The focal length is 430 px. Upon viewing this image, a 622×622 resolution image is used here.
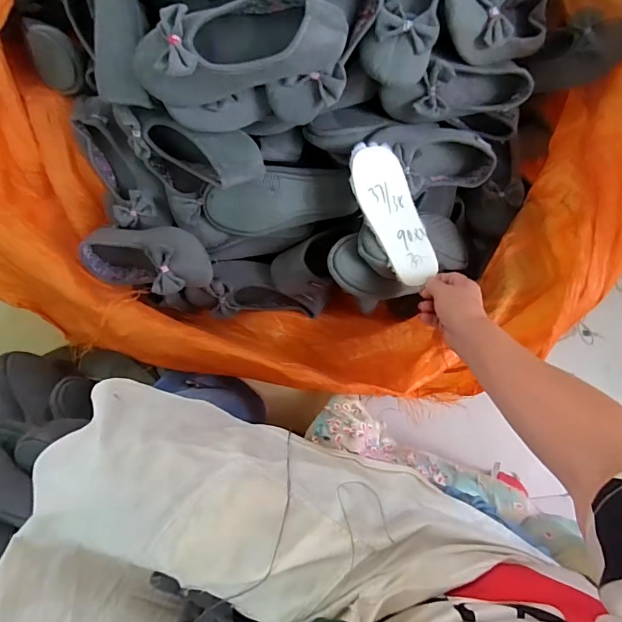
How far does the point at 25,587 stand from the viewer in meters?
0.406

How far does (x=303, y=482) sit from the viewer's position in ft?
1.299

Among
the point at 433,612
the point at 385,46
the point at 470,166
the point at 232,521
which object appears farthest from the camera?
the point at 470,166

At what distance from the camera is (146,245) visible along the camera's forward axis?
64.1 centimetres

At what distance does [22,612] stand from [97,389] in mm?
205

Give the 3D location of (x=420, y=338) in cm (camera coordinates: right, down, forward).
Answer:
(17.9, 4.5, 70.0)

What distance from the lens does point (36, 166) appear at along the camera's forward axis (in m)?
0.793

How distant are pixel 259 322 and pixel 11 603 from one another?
0.486 meters

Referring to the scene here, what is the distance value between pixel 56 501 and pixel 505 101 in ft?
2.501

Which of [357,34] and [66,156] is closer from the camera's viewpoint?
[357,34]

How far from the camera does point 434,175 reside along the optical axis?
0.690 meters

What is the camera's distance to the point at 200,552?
0.364 metres

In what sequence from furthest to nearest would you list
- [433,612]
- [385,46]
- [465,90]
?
[465,90] → [385,46] → [433,612]

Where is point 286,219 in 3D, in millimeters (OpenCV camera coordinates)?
(-36, -135, 651)

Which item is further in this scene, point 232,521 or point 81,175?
point 81,175

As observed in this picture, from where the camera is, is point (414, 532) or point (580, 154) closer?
point (414, 532)

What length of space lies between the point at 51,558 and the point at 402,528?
0.337m

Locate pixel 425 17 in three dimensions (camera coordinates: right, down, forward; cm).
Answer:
(14.2, -36.2, 54.1)

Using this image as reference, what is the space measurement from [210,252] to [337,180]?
0.226 m

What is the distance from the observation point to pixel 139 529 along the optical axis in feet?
1.209

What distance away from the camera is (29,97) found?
777 mm

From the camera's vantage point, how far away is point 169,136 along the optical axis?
62.8 centimetres

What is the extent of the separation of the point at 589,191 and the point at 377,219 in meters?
0.304
